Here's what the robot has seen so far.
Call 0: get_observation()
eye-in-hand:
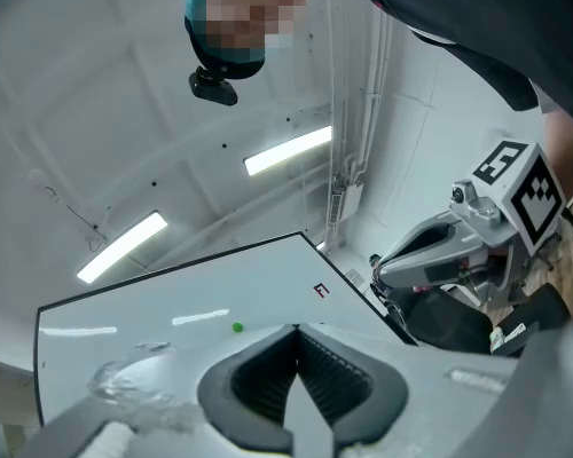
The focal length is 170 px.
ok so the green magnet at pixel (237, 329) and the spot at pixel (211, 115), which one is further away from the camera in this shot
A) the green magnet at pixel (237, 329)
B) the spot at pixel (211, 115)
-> B
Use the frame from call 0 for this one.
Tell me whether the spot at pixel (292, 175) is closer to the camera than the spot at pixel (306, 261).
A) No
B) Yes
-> A
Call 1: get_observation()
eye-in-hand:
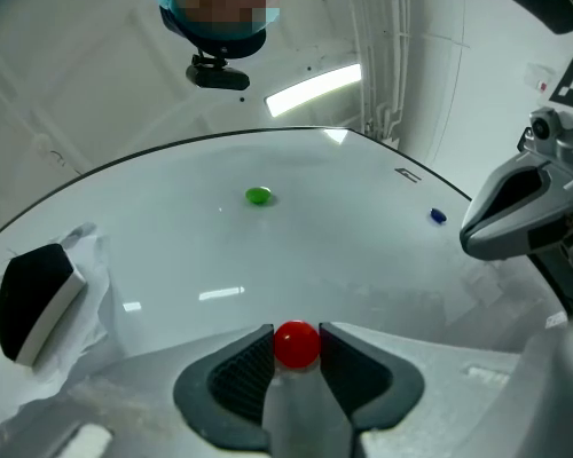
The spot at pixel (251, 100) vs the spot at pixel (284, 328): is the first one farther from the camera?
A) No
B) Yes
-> B
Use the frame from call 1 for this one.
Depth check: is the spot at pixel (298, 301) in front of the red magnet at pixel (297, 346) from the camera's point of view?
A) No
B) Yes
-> A
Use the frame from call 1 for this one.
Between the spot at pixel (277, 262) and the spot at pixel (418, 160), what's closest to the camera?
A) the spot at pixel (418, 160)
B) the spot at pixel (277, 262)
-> B
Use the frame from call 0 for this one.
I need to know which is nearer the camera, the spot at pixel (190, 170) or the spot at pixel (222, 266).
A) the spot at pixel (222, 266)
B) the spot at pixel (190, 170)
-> A
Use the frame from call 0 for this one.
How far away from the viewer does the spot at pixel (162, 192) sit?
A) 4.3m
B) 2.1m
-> B
